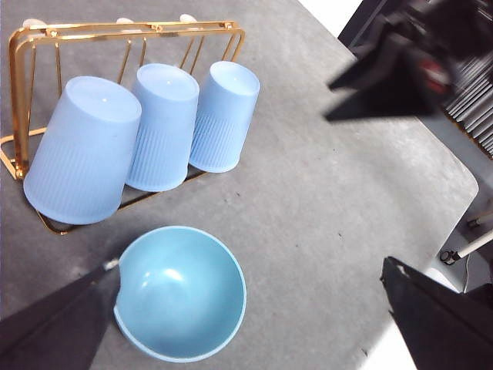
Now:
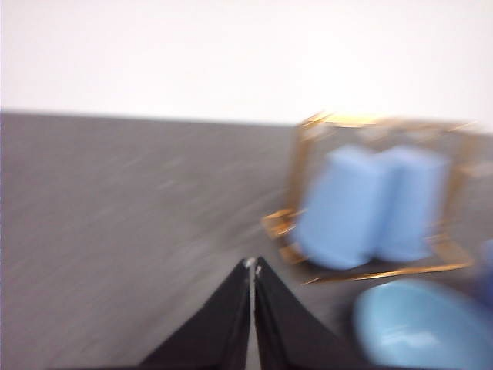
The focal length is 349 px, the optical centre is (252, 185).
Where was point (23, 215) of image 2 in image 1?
out of view
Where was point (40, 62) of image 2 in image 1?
out of view
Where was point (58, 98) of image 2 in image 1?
out of view
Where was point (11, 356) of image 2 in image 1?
out of view
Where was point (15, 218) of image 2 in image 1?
out of view
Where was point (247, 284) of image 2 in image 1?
on the gripper
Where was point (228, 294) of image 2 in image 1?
on the gripper
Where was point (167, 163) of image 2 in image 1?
hidden
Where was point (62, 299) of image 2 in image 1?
out of view
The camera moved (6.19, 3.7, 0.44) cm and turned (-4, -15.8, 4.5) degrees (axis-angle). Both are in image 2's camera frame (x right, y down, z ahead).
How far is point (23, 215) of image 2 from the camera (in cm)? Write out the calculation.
Match in image 1: out of view, so can't triangulate
Depth by eye ≈ 39.6 cm
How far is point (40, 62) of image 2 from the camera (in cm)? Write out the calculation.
Match in image 1: out of view, so can't triangulate
Depth by eye ≈ 65.1 cm
